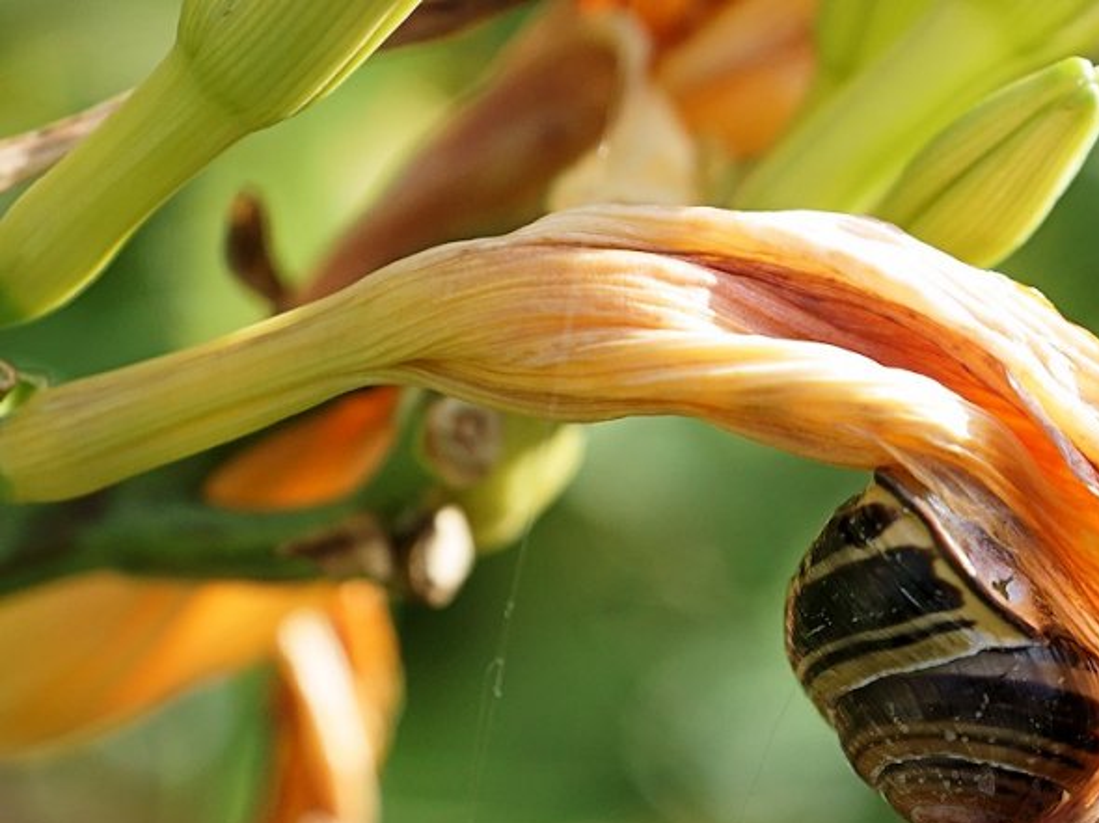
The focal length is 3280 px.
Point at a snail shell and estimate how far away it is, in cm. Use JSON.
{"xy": [943, 671], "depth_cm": 18.4}
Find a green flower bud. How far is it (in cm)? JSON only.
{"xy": [1003, 162], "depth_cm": 19.7}
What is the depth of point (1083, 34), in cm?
20.6
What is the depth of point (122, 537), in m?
0.221
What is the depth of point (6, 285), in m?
0.192
